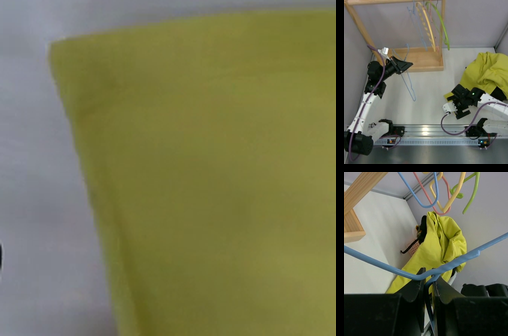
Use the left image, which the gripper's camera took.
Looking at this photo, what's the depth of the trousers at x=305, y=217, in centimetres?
25.9 centimetres
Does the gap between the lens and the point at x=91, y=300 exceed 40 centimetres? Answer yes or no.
no
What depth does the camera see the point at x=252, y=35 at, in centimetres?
20.6 centimetres
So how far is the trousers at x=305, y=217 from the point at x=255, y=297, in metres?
0.050 metres
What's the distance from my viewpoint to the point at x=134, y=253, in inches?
10.1 inches
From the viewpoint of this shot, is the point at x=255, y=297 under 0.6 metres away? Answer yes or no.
yes
